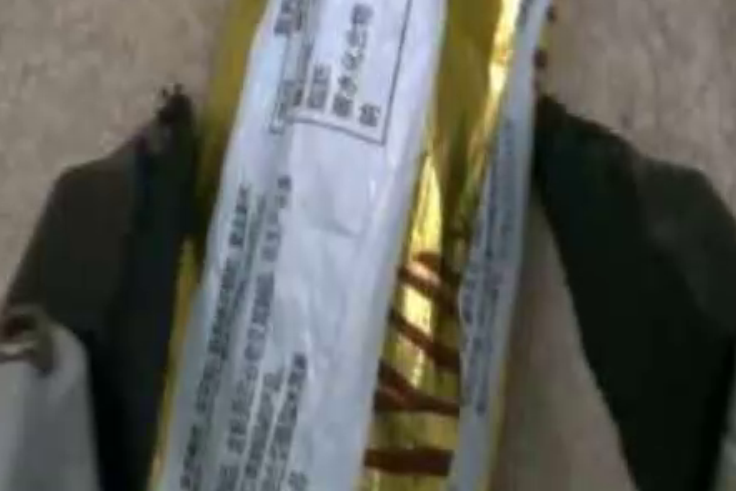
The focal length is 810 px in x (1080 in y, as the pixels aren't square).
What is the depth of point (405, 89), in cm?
10.9
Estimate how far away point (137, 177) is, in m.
0.10
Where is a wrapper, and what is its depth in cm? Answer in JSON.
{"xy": [330, 416], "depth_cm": 10.4}
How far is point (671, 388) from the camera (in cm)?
9.0
